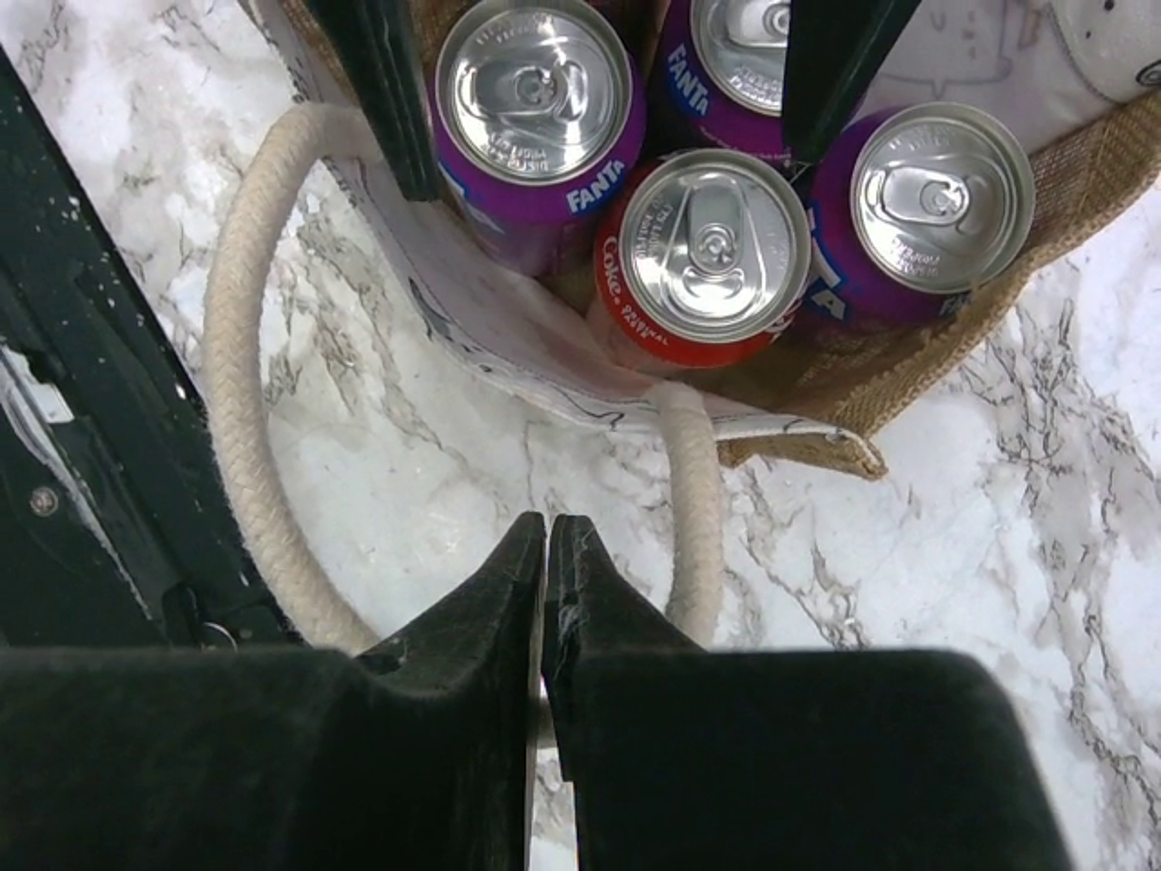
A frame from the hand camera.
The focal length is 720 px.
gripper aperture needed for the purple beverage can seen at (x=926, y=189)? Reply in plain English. About 6.0 centimetres.
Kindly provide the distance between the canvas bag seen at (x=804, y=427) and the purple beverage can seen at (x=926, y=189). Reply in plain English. It comes to 9.0 centimetres.
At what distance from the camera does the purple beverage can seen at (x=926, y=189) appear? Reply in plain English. It's roughly 20.0 centimetres from the lens.
